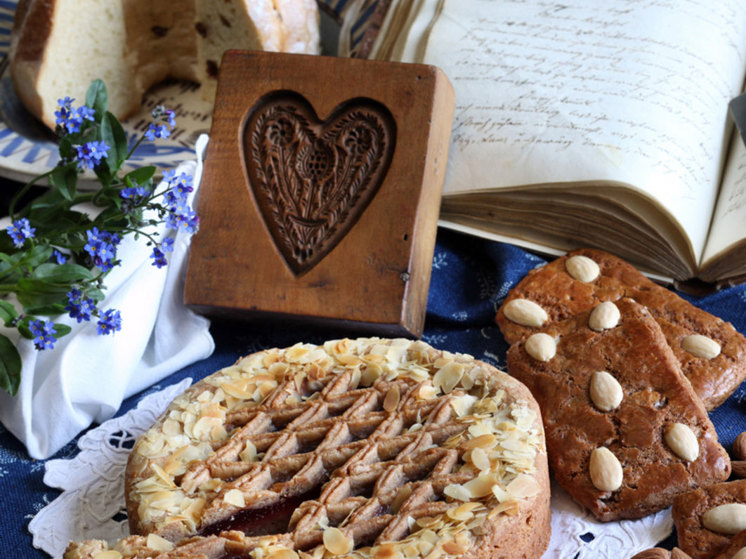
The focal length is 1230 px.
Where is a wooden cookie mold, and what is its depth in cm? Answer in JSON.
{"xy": [322, 191], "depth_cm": 65.3}
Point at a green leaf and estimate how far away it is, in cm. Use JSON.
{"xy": [114, 142], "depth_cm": 61.1}
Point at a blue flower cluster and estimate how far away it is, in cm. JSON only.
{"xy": [180, 202], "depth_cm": 61.1}
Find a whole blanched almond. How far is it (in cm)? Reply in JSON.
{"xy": [729, 517], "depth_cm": 52.0}
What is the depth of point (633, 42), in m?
0.72
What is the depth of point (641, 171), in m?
0.66
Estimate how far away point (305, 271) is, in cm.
63.9
